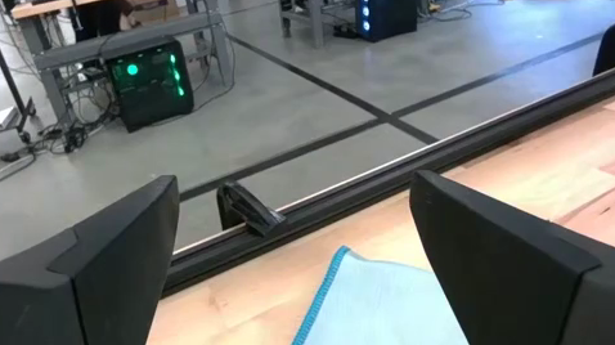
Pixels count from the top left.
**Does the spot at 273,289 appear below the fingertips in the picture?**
Yes.

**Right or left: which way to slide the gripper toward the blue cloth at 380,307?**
Right, as far as I can tell.

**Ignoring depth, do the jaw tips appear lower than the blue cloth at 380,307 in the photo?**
No.

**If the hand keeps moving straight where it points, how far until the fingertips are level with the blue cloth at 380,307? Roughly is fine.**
119mm ahead.

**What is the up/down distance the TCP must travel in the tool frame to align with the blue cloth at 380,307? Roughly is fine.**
Roughly 155mm down.

